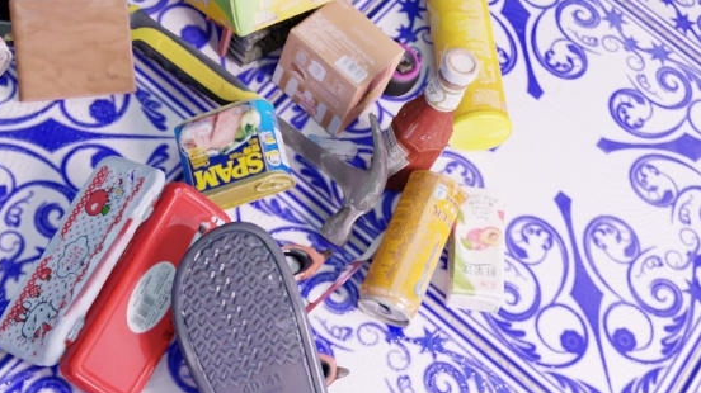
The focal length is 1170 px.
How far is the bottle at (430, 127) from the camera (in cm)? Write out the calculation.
Edges: (478, 61), (386, 185)
True span ≈ 14.9 cm
Apparent span = √((478 - 386)² + (185 - 61)²) = 154 px
Depth = focal length · true span / apparent span = 1170 · 14.9 / 154 = 113.2 cm
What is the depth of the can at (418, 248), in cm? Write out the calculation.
Edges: (441, 173), (378, 318)
True span ≈ 15.2 cm
Apparent span = √((441 - 378)² + (318 - 173)²) = 158 px
Depth = focal length · true span / apparent span = 1170 · 15.2 / 158 = 112.6 cm
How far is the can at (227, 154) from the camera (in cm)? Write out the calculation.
Edges: (183, 169), (281, 140)
True span ≈ 9.7 cm
Apparent span = √((281 - 183)² + (169 - 140)²) = 102 px
Depth = focal length · true span / apparent span = 1170 · 9.7 / 102 = 111.3 cm
